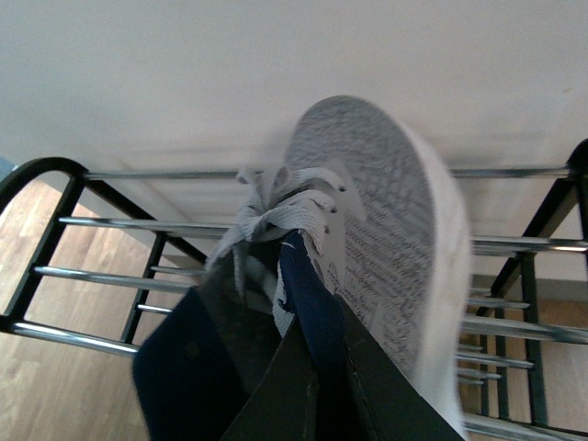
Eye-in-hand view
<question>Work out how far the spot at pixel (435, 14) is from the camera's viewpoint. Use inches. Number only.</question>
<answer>8.6</answer>
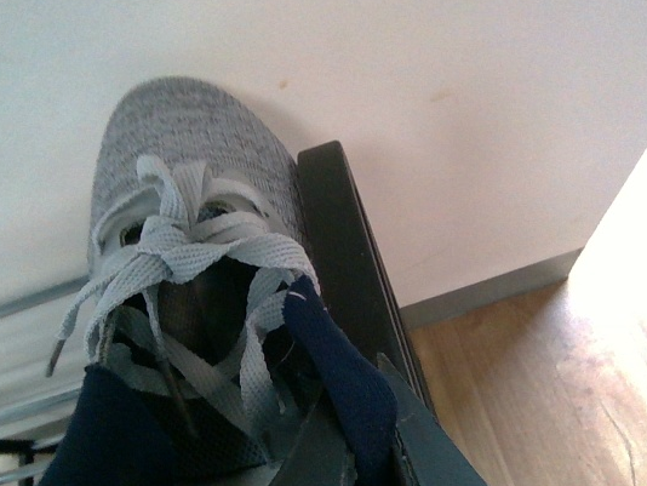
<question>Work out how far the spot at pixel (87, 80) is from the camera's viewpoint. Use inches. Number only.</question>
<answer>7.9</answer>
